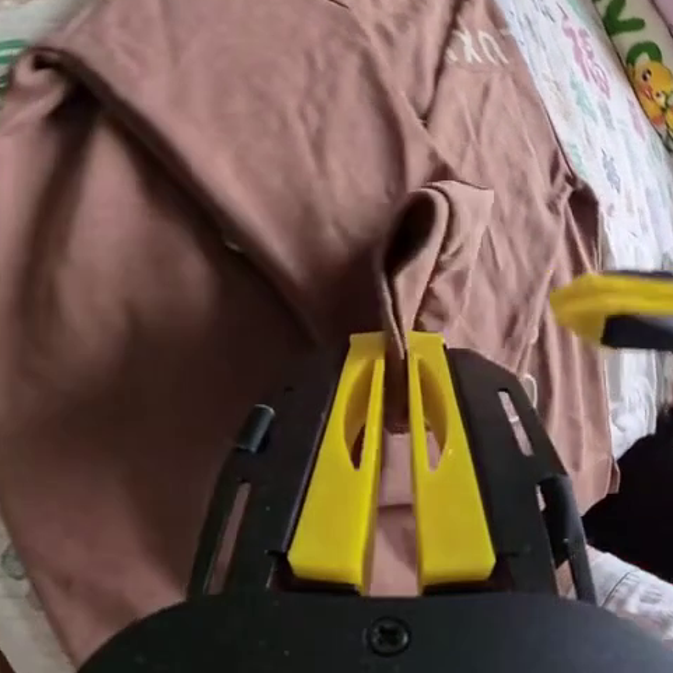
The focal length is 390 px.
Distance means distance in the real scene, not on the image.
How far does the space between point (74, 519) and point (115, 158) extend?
15.8 cm

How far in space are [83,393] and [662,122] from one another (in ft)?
4.226

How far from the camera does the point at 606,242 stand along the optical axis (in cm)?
38.0

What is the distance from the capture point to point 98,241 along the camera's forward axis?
153 mm

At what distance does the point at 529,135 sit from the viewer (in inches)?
12.78

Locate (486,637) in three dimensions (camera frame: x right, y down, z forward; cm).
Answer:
(1.9, 4.3, 4.3)

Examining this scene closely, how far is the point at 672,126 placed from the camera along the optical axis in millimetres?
721

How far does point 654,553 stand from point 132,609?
1.149 metres

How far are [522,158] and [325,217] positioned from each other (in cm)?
22.9

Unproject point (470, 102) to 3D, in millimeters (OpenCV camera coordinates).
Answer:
(107, -198, 282)

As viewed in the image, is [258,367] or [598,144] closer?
[258,367]

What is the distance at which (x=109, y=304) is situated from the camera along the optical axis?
0.158 m

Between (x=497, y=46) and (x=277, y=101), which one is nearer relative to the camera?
(x=277, y=101)

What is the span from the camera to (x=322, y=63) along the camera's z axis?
20.9cm

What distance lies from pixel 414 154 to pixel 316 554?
0.772 feet

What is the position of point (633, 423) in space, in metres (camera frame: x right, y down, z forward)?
(0.412, 0.127, 0.441)

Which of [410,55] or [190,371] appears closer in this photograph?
[190,371]

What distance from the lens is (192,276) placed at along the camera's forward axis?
17.6 cm

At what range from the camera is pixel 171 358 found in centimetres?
17.0

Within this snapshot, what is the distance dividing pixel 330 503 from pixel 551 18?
29.23 inches

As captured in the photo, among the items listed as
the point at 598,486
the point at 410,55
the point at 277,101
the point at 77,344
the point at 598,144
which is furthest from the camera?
the point at 598,144

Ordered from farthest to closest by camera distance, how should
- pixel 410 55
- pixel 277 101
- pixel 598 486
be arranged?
pixel 598 486
pixel 410 55
pixel 277 101

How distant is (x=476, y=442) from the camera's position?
0.266ft
